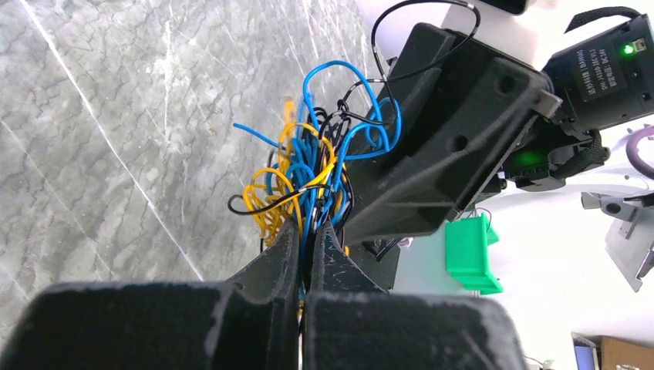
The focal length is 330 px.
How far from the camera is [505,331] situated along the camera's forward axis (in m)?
0.032

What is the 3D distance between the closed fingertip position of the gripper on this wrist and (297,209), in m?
0.020

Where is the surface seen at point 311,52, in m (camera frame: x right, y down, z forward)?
(-0.018, -0.162, 0.400)

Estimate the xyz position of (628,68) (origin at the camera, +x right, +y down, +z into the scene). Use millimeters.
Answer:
(164, -64, 179)

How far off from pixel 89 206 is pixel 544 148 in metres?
0.319

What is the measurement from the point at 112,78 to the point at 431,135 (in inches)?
7.83

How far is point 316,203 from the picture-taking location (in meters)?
0.133

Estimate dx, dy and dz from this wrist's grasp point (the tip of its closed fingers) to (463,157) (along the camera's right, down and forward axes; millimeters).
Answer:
(72, -32, 11)

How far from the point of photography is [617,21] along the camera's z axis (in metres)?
0.199

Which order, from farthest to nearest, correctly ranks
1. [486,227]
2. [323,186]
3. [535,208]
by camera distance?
[535,208]
[486,227]
[323,186]

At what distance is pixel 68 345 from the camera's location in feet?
0.100

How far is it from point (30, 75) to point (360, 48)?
0.429 m

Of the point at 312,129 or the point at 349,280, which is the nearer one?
the point at 349,280

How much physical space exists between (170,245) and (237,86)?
14.9 centimetres

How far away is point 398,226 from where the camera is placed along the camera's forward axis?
179mm

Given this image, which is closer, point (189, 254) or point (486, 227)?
point (189, 254)

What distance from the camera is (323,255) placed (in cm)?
10.0

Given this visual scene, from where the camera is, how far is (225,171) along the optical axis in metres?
0.269

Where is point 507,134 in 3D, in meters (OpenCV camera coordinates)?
(0.085, -0.025, 0.155)

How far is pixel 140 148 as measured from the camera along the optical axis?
0.217 meters

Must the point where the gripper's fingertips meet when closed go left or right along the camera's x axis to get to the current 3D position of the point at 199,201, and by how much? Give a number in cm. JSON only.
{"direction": "left", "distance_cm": 8.8}

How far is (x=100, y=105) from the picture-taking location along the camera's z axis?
20.2 centimetres

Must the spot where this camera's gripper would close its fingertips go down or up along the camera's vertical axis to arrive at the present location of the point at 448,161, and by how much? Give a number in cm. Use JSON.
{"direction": "up", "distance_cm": 3.0}

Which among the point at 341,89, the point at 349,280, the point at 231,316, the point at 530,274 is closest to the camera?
the point at 231,316

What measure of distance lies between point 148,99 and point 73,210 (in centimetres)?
8.7

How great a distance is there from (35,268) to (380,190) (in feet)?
0.579

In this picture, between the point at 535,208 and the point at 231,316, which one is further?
the point at 535,208
